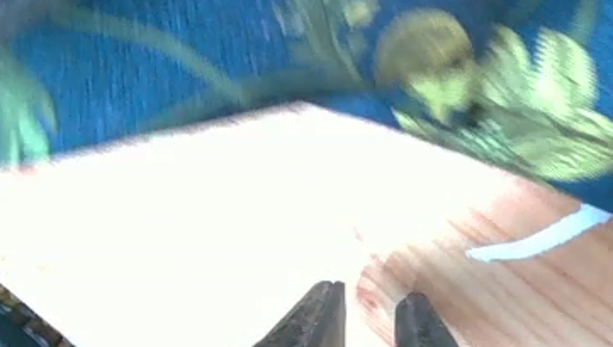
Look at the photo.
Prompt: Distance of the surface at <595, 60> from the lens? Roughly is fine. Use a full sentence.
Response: As far as I can tell, the surface at <595, 60> is 11 cm from the camera.

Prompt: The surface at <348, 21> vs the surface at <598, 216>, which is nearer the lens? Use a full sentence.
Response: Checking the surface at <348, 21> against the surface at <598, 216>, the one with less depth is the surface at <348, 21>.

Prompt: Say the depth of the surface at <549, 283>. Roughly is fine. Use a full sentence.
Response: The surface at <549, 283> lies at roughly 13 cm from the camera.

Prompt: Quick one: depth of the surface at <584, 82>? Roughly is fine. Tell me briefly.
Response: The depth at the surface at <584, 82> is 11 cm.

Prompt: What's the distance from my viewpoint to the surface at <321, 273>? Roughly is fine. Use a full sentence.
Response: The distance from the camera to the surface at <321, 273> comes out to 16 cm.

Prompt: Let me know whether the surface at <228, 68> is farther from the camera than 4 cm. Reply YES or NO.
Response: YES

